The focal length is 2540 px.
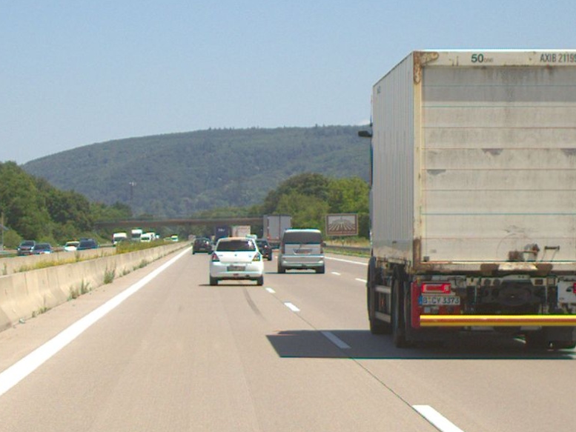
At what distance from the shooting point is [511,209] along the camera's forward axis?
30.2 m

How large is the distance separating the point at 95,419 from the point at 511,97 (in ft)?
35.0

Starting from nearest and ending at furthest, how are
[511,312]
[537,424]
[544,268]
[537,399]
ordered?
[537,424] < [537,399] < [544,268] < [511,312]

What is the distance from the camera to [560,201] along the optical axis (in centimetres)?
3018

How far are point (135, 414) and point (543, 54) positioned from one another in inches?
415

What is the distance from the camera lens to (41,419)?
20.8 meters

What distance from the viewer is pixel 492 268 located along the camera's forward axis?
3016 centimetres

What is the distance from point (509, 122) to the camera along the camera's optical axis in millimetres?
30200

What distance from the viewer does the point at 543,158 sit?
99.1 ft

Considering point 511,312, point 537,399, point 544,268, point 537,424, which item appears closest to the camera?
point 537,424

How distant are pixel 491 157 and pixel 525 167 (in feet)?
1.33

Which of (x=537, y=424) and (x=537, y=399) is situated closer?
(x=537, y=424)

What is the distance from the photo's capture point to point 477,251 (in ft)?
99.0

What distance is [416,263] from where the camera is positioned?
35548mm

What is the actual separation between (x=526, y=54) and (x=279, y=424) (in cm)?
1093

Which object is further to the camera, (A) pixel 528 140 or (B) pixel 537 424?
(A) pixel 528 140

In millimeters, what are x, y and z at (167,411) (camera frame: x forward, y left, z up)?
(21977, 1041, -1686)

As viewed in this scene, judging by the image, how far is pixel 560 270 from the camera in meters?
30.1

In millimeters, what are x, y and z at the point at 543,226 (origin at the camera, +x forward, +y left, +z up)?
(30234, -3026, -121)

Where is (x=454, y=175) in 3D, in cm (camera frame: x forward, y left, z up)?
(3013, -197, 47)

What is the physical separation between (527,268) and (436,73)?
9.41ft

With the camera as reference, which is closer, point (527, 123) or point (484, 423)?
point (484, 423)

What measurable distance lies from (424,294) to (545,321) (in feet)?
11.8
